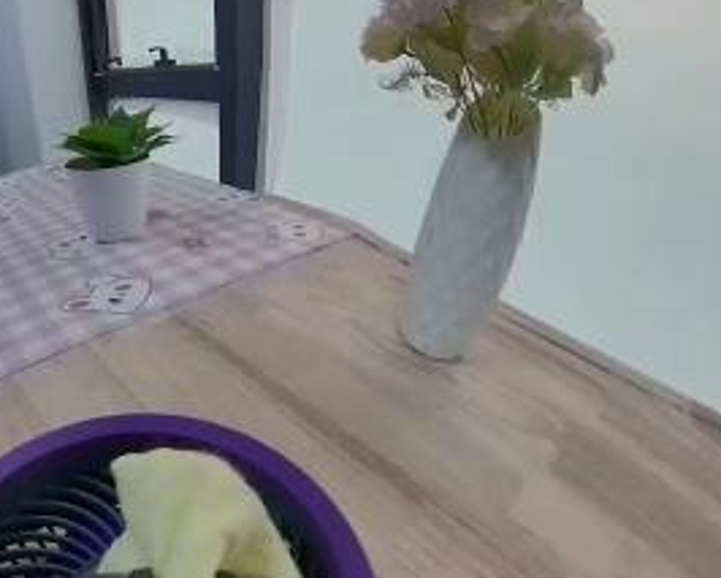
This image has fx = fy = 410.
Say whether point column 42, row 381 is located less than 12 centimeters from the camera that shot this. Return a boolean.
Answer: False
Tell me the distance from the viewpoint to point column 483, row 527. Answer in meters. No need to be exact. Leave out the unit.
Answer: 0.23
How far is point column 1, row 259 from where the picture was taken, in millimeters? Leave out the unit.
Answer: 377
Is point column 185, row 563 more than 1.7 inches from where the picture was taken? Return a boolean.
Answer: True
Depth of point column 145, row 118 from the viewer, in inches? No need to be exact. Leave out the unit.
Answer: 18
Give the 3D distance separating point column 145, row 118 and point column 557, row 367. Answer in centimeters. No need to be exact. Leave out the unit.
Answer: 53
